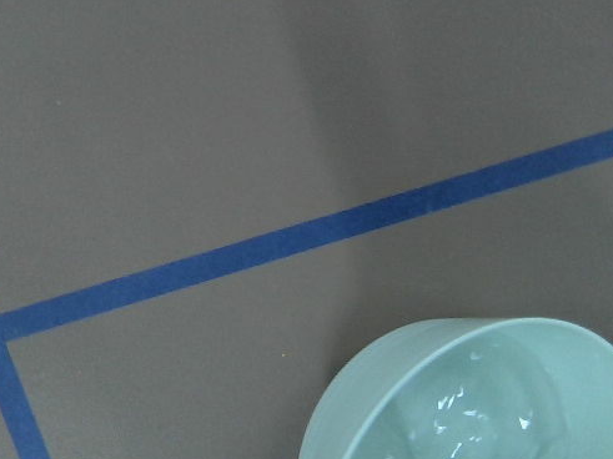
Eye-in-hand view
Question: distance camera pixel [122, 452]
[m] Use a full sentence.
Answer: The distance between the lens and pixel [122, 452] is 0.212 metres.

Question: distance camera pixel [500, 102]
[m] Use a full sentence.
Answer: The distance between the lens and pixel [500, 102] is 0.208 metres.

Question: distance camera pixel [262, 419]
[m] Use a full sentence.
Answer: The distance between the lens and pixel [262, 419] is 0.217 metres.

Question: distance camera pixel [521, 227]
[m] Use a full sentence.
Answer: The distance between the lens and pixel [521, 227] is 0.217 metres.

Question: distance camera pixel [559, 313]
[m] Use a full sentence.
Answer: The distance between the lens and pixel [559, 313] is 0.225 metres.

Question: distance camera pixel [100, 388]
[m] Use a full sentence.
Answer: The distance between the lens and pixel [100, 388] is 0.207 metres.

